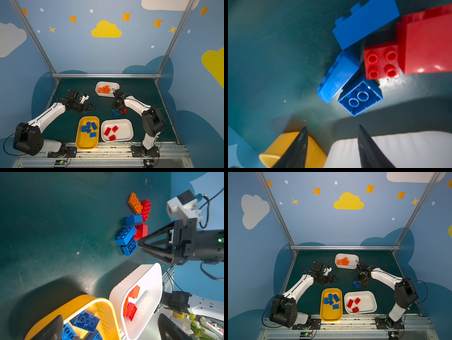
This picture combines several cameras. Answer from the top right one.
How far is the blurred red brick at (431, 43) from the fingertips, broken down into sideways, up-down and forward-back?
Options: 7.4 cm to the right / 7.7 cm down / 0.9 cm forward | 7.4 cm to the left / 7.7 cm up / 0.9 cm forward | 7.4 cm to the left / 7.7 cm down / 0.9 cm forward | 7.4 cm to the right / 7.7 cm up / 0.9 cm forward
7.4 cm to the right / 7.7 cm up / 0.9 cm forward
